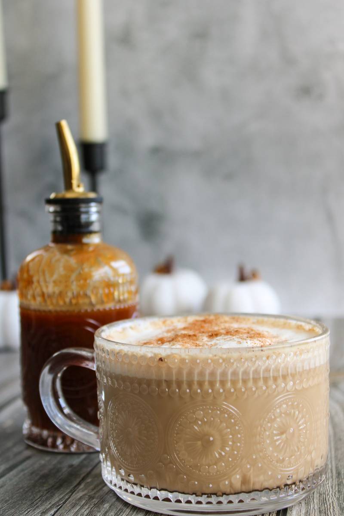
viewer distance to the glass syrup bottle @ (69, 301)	513 mm
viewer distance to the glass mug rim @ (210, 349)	420 mm
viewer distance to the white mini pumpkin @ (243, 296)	845 mm
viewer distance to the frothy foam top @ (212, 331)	462 mm
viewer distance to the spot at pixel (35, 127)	990 mm
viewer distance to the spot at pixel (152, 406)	427 mm
